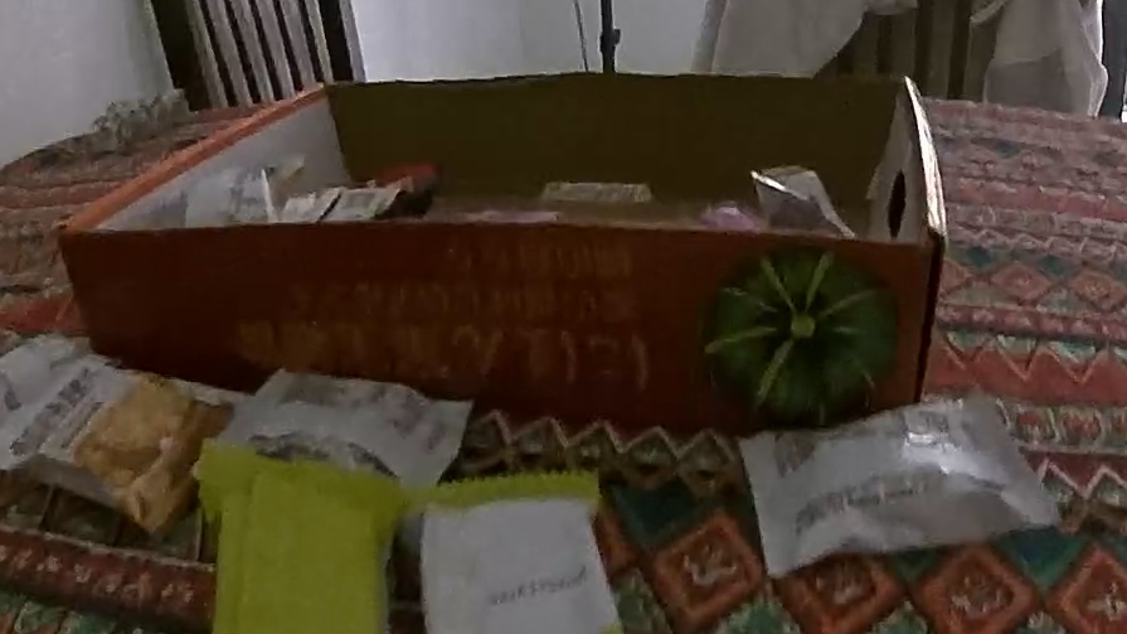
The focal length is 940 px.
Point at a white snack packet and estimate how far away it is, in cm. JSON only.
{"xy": [919, 477], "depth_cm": 25.0}
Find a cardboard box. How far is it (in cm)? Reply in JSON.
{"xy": [591, 317], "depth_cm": 28.5}
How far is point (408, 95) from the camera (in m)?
0.485
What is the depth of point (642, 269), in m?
0.272
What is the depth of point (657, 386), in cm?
29.7
